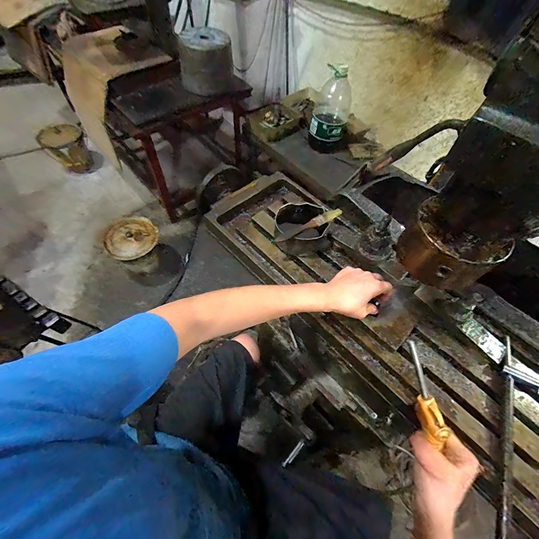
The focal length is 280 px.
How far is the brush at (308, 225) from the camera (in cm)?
55.7
